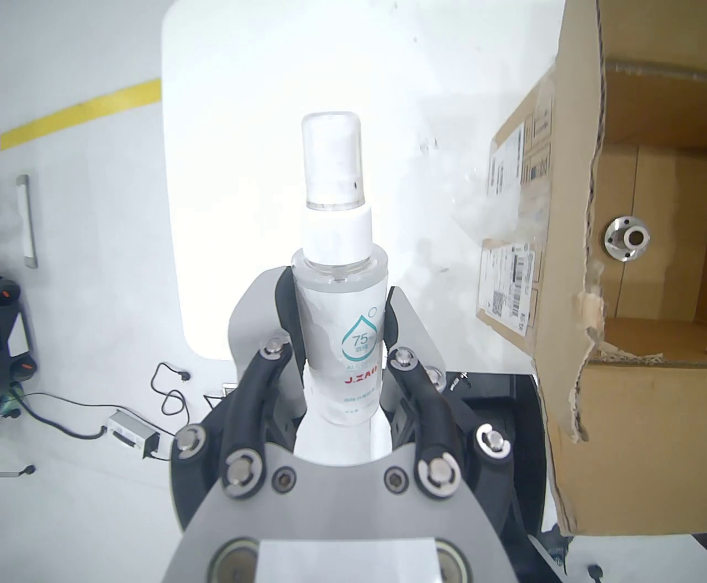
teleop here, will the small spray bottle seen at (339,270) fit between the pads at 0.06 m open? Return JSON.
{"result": true}
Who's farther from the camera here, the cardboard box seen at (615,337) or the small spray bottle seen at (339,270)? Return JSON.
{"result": "cardboard box"}
